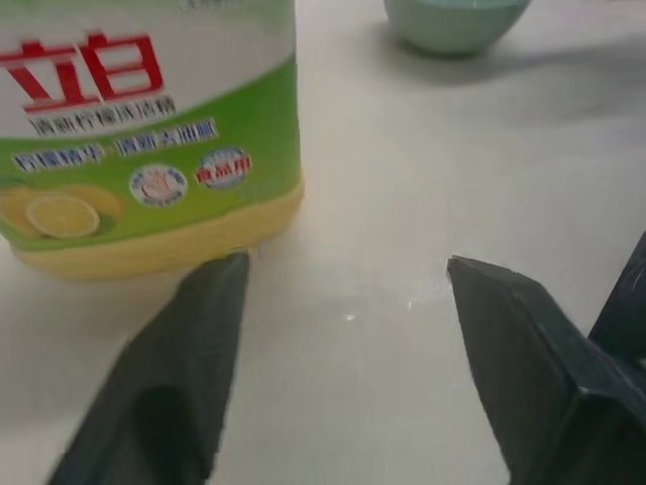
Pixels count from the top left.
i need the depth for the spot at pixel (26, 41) around 4.3 in
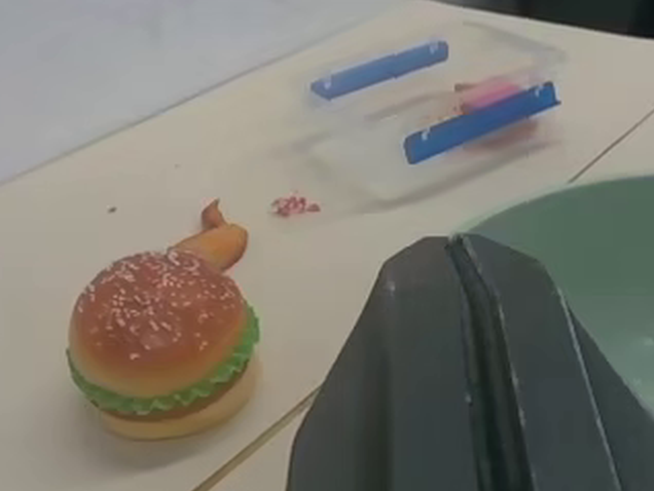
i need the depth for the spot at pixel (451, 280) around 3.0 in
